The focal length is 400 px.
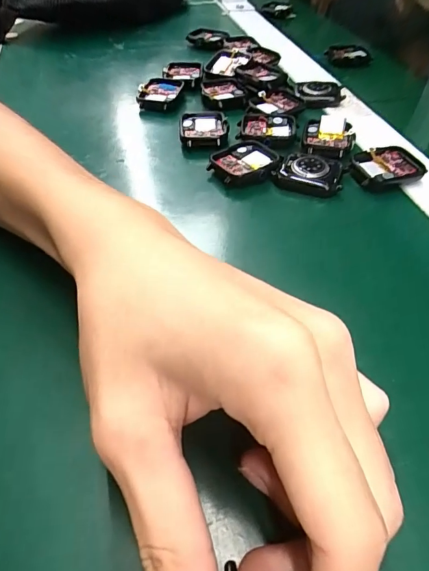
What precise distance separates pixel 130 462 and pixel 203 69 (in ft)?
1.277

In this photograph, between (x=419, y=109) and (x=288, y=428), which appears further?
(x=419, y=109)

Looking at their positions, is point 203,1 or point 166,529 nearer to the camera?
point 166,529

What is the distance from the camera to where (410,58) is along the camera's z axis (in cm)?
124.5

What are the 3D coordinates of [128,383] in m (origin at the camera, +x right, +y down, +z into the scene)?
(-0.026, 0.029, 0.118)

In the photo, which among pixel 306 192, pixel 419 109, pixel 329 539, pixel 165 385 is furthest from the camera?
pixel 419 109

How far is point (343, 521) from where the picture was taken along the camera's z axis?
0.095 metres

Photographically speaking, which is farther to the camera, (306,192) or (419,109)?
(419,109)

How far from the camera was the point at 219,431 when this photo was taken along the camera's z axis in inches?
5.81

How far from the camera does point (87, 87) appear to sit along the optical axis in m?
0.399

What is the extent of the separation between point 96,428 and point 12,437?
0.263 feet

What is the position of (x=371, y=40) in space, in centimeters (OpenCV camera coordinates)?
(47.0, -73.7, 119.3)

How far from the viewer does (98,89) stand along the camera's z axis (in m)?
0.392

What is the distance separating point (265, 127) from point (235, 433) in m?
0.252

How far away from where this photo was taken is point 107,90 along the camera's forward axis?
38.9cm

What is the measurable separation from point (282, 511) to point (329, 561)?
4.0 cm

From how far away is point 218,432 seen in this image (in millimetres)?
148

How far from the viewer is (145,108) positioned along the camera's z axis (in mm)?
357

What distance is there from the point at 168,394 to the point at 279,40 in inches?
23.95

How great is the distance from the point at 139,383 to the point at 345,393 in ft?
0.196

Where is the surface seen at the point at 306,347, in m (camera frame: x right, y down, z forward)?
(0.023, 0.015, 0.099)

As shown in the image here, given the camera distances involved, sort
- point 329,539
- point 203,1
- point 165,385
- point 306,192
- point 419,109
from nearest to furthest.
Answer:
point 329,539
point 165,385
point 306,192
point 203,1
point 419,109

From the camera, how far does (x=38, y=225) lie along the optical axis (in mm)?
178
